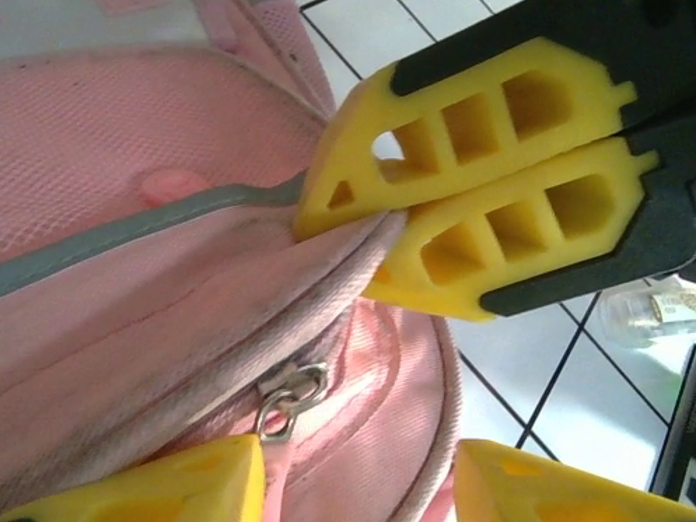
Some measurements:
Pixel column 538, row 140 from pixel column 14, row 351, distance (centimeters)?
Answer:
10.0 cm
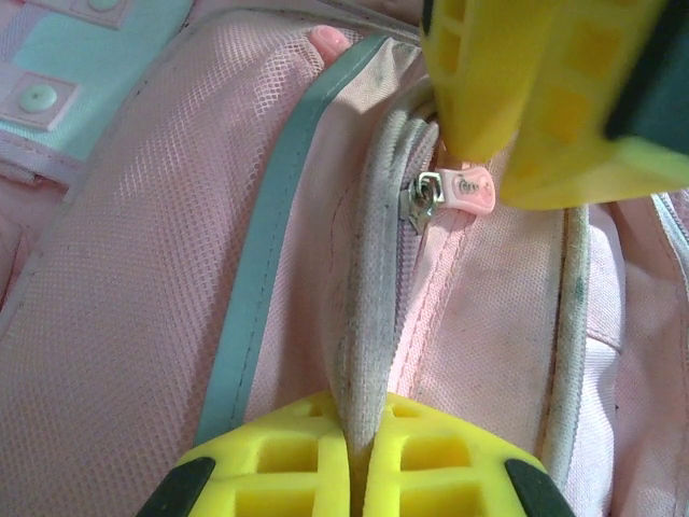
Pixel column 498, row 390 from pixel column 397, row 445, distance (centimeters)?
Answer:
4.5 cm
